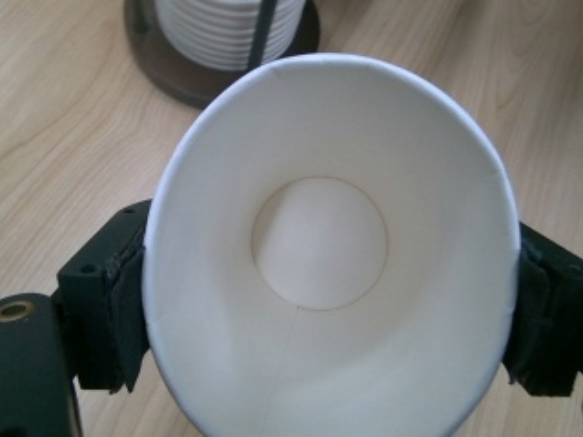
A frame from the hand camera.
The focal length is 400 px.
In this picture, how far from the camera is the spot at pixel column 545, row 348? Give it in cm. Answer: 7.0 centimetres
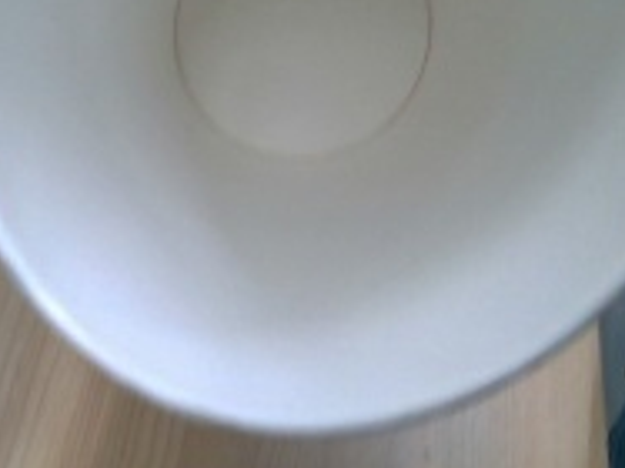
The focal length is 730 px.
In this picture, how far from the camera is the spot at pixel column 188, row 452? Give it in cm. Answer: 19.8 centimetres
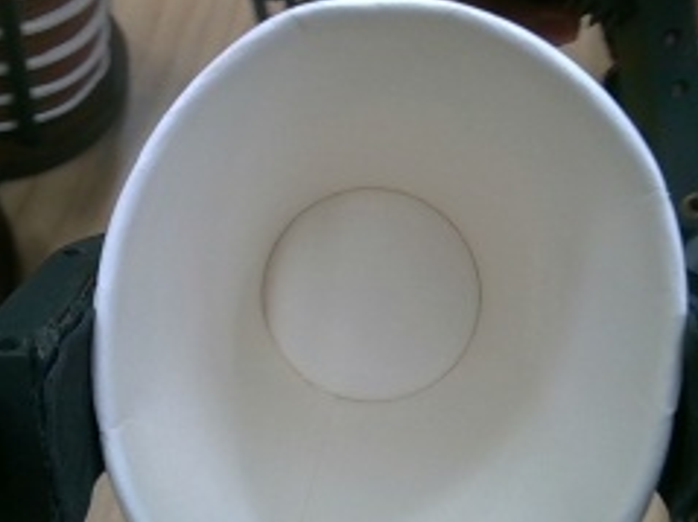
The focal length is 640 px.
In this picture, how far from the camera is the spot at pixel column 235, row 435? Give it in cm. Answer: 9.1 centimetres
